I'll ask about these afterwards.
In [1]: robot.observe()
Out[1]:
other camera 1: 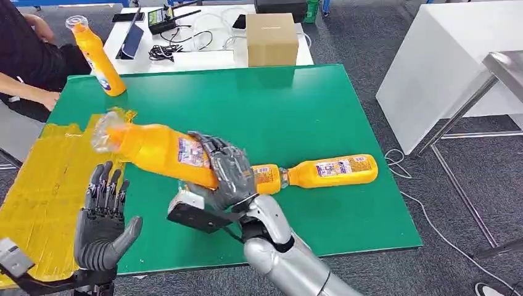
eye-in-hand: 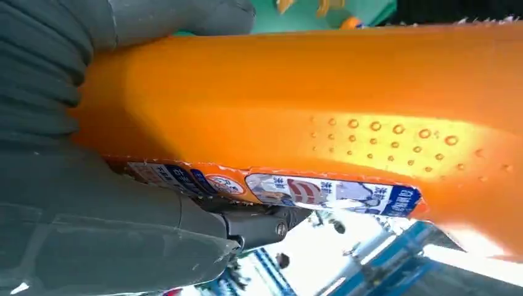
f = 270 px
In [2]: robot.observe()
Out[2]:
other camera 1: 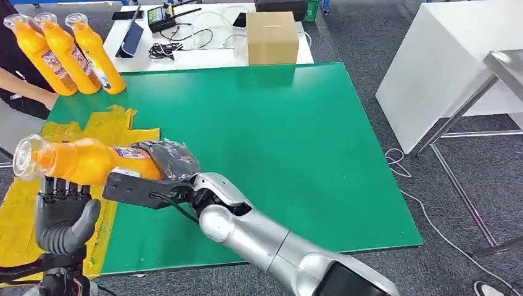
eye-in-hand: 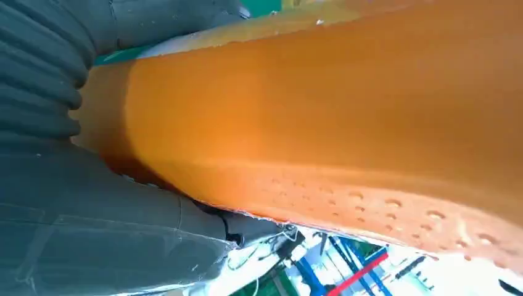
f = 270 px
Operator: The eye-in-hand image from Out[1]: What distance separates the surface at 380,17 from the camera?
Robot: It's 82.8 centimetres away.
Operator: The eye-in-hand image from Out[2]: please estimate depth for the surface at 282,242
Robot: 100.1 centimetres or so.
